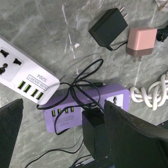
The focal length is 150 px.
The width across the pink adapter located at (x=140, y=42) works out to 0.04 meters.
The actual distance between the black adapter located at (x=107, y=28) and the plug located at (x=94, y=133) is close to 0.16 meters.
